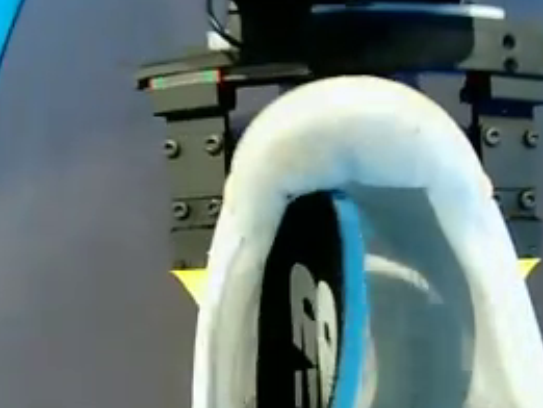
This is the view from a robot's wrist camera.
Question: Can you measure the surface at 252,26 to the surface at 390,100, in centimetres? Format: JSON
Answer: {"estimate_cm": 7.0}

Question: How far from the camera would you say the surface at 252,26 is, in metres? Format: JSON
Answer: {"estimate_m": 0.132}

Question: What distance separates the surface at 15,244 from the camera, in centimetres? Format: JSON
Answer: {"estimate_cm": 22.1}

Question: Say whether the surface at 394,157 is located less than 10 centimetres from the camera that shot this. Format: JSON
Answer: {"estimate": true}

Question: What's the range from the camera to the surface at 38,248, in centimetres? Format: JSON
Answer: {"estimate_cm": 21.6}

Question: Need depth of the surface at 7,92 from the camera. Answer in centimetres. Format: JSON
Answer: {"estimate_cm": 26.6}

